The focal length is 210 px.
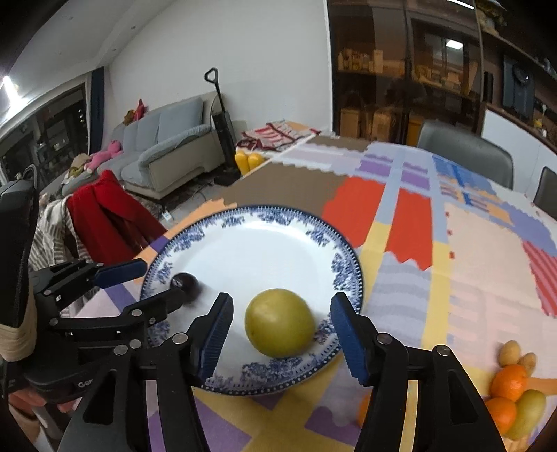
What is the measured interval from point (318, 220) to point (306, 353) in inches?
5.89

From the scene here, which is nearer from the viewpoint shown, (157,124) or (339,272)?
(339,272)

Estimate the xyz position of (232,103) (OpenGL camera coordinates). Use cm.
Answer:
(-45.5, 124.5, -164.0)

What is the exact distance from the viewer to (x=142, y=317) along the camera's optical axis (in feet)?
0.33

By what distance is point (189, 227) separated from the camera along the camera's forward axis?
0.827 feet

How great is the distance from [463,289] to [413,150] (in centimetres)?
48.0

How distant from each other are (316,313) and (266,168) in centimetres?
31.7

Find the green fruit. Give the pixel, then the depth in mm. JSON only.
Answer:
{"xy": [280, 323], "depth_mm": 125}

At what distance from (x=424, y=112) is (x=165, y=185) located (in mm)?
1943

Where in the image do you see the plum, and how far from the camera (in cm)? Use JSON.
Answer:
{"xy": [188, 283], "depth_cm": 17.7}

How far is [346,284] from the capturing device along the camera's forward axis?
18.1 cm

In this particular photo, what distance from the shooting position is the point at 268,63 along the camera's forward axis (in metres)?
1.25

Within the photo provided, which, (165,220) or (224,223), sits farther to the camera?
(165,220)

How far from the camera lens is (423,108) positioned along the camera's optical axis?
0.83 meters

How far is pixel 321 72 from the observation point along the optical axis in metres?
1.15

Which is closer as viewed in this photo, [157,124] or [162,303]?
[162,303]

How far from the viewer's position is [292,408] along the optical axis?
0.12 m

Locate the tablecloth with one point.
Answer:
(487,278)

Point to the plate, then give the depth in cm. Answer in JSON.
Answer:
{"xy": [279, 216], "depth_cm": 26.1}

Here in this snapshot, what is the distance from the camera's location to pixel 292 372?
0.13m

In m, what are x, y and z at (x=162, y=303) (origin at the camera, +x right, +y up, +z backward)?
(-0.081, -0.043, -0.125)
